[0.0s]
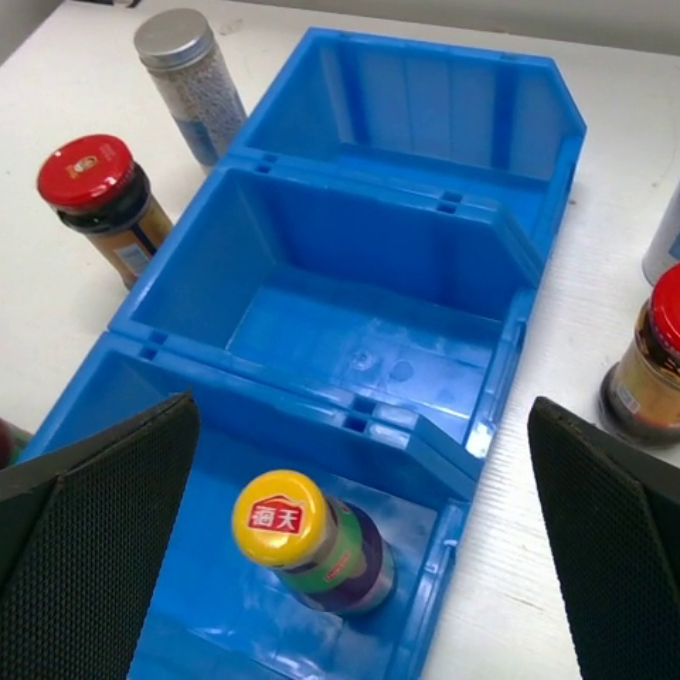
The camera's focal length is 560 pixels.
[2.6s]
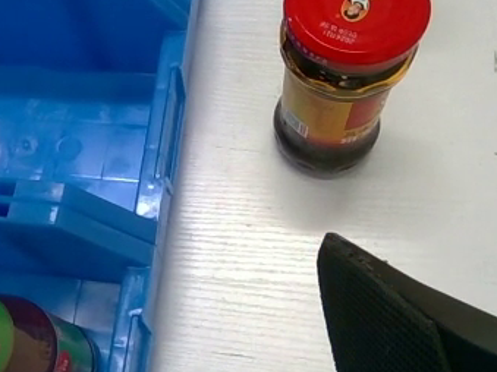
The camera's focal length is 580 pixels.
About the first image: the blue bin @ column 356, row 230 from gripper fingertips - 26.9 centimeters
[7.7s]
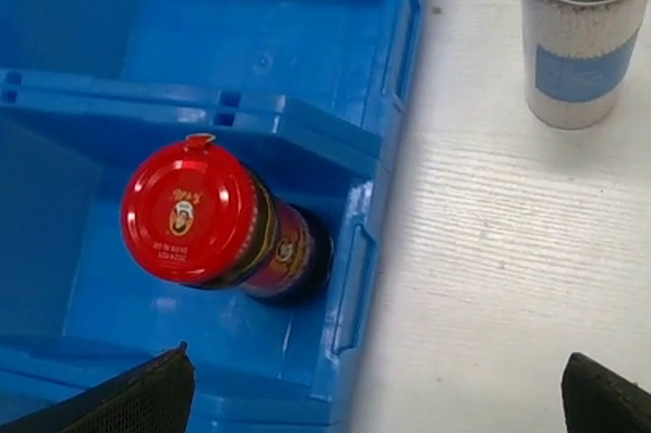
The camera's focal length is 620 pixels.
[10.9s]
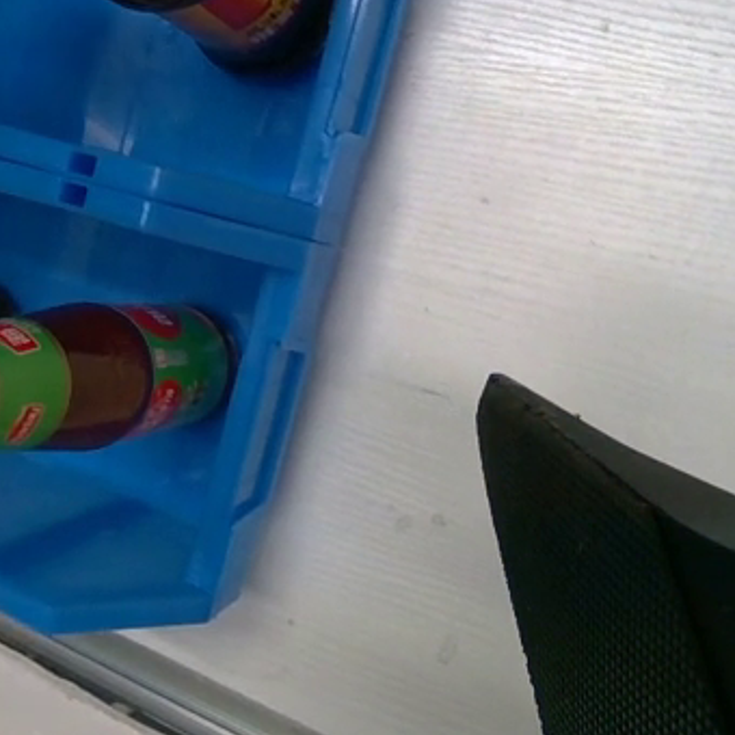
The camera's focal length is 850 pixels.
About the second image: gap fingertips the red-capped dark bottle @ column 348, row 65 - 15.2 centimeters
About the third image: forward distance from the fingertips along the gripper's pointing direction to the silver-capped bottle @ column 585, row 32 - 18.6 centimeters
